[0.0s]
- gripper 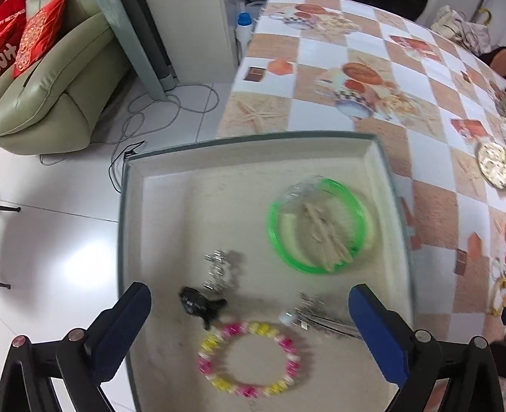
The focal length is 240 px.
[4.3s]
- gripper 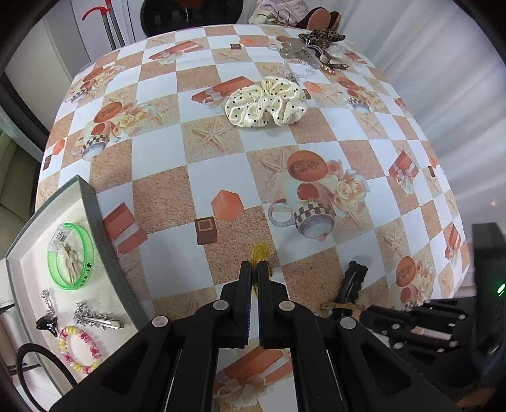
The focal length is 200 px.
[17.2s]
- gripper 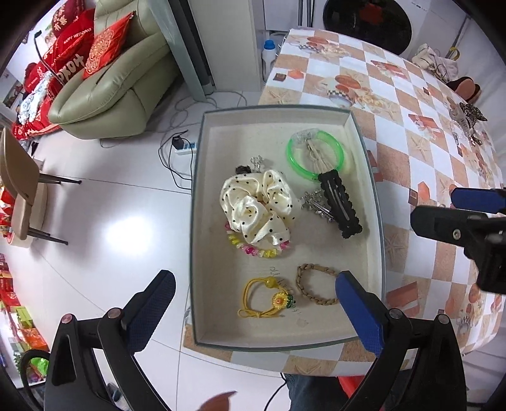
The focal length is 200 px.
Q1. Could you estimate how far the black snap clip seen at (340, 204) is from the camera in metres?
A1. 0.211 meters

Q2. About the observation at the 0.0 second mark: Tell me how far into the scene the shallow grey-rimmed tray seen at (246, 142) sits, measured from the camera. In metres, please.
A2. 0.179 meters

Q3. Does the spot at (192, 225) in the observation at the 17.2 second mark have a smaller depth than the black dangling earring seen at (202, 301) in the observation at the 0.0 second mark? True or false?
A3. false

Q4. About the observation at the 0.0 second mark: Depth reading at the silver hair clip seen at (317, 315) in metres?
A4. 0.159 meters

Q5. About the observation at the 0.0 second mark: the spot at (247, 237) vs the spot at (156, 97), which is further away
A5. the spot at (156, 97)

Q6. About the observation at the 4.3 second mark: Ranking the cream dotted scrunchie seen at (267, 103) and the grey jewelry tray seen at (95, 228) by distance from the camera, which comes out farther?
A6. the cream dotted scrunchie

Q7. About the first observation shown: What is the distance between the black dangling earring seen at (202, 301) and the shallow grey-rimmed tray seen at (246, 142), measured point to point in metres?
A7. 0.123 meters

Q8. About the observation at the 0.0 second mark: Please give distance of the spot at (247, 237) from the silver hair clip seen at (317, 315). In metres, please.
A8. 0.081 meters

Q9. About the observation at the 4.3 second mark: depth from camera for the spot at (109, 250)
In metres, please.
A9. 0.154 meters

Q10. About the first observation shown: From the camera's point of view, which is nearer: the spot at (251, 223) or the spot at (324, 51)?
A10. the spot at (251, 223)

